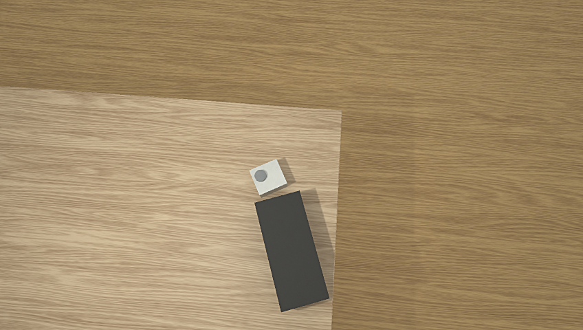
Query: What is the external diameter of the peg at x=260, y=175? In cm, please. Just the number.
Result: 2.6
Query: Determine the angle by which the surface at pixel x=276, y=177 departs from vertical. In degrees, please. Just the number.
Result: 90
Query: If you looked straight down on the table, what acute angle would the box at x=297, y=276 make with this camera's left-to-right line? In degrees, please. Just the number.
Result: 75
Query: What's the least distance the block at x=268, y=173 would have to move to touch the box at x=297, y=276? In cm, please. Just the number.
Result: 1.7
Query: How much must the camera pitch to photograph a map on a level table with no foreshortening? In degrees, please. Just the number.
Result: 13
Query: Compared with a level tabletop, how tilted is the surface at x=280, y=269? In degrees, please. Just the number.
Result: 0
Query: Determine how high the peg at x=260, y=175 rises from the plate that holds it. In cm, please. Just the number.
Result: 0.7
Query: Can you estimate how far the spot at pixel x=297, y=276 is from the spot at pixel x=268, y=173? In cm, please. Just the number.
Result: 22.9
